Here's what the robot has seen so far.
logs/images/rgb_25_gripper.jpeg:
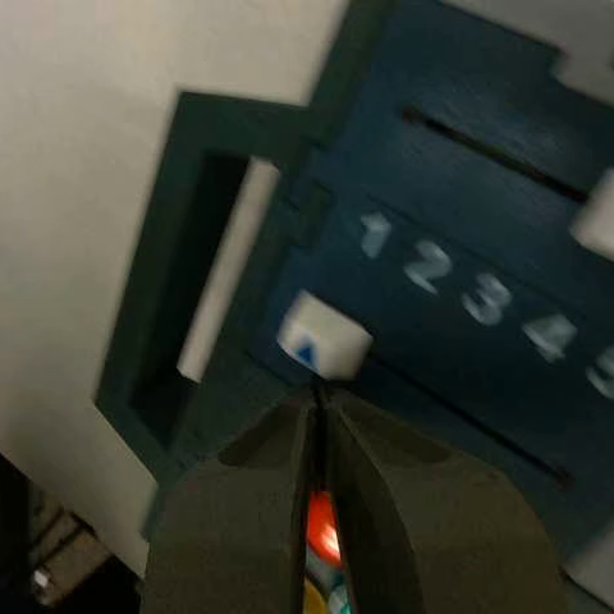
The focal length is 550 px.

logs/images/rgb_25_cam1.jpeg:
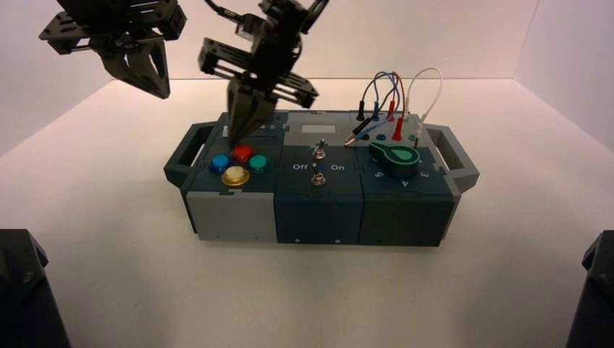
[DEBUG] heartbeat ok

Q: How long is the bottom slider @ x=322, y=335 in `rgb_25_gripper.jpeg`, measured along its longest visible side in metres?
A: 0.022 m
